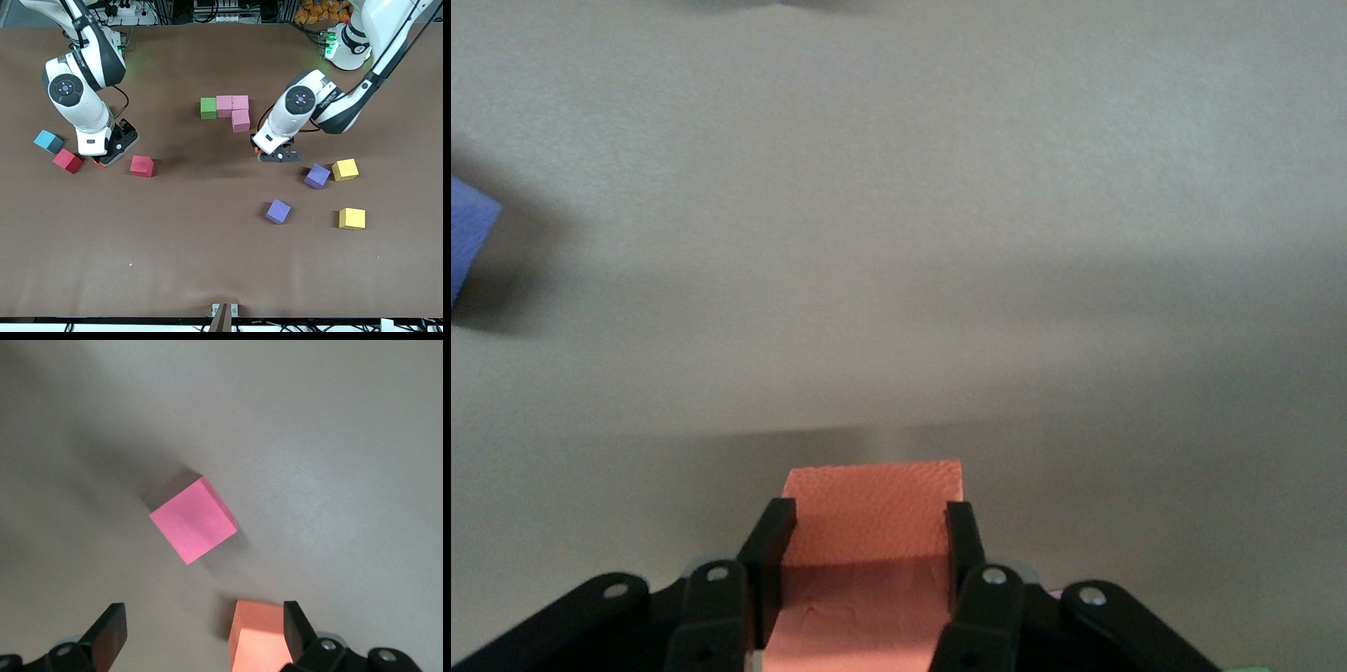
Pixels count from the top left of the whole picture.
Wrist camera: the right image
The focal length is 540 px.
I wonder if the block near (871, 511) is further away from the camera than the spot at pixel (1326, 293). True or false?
false
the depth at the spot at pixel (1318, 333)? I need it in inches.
approx. 10.4 inches
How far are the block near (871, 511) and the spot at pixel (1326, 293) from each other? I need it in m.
approx. 0.248 metres
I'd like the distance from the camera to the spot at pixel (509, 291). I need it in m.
approx. 0.228 metres
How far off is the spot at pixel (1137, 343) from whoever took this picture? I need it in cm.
approx. 25.7 centimetres
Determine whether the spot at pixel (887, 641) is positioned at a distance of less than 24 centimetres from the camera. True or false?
true
